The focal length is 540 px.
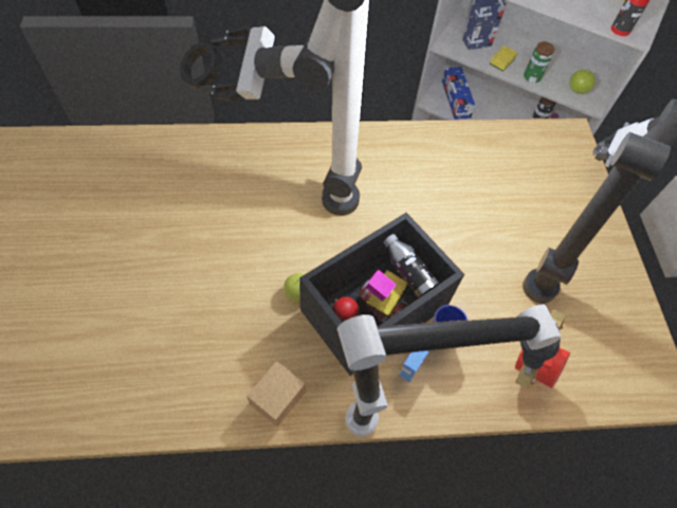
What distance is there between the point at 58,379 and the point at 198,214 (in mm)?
510

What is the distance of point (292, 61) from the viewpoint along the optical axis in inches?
42.42

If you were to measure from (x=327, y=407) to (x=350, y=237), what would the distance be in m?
0.444

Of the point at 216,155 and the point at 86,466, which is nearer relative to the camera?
the point at 216,155

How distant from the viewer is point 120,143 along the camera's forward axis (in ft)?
5.042

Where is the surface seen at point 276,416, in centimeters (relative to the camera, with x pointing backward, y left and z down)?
(-111.1, 12.6, 33.2)

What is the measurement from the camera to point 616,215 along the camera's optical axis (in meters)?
1.492

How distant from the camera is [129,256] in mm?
1358

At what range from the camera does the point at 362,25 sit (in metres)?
0.978

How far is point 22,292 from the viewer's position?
4.254 ft

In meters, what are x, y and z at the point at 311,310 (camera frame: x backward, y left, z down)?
(-1.217, 0.060, 0.127)

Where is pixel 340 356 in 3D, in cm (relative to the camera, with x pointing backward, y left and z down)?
(-121.3, -0.4, 22.8)

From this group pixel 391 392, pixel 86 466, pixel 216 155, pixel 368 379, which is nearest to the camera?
pixel 368 379

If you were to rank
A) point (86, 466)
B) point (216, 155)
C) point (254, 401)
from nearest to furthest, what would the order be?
point (254, 401) < point (216, 155) < point (86, 466)

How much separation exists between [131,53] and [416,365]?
172.3cm

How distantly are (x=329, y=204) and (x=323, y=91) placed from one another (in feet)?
4.632

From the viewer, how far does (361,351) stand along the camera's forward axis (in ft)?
2.336

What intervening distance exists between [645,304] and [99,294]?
4.398 feet

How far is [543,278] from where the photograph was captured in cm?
129.1

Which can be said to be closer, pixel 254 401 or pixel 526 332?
pixel 526 332

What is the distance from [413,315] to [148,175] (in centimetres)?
82.6

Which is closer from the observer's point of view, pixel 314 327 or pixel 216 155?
pixel 314 327

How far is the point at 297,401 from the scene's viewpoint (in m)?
1.194
